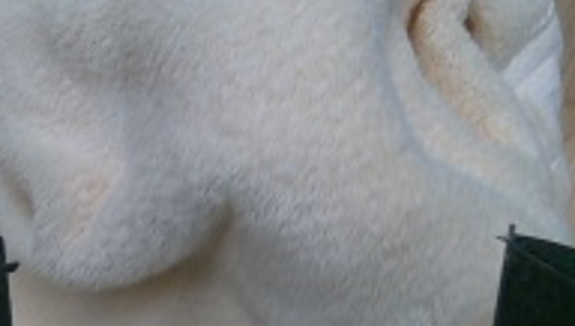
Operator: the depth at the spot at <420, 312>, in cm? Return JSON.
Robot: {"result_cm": 12.0}
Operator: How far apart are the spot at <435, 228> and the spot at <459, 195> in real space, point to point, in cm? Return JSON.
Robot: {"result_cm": 1.0}
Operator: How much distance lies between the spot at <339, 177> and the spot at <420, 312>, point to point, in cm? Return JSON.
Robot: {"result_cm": 2.8}
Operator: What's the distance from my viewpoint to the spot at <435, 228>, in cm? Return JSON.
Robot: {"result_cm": 12.1}
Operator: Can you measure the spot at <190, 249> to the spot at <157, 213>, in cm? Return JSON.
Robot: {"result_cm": 1.1}
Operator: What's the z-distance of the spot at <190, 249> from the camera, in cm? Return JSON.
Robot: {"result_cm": 13.4}
